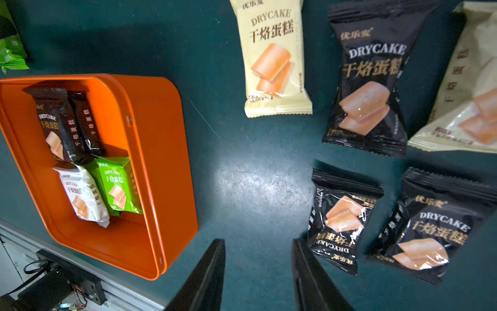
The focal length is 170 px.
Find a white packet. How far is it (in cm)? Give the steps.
Position in the image: (270, 20)
Endpoints: (243, 59), (303, 53)
Size in pixels = √((303 − 243)² + (59 − 53)²) = 60 px
True size ≈ 4.3 cm
Distance from the camera = focal length × true size ÷ size in pixels = 170 × 4.3 ÷ 60 = 12.2 cm
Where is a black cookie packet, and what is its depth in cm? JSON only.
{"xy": [87, 125], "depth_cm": 21.3}
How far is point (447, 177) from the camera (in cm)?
11.7
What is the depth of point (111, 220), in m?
0.258
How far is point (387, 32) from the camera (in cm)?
9.6
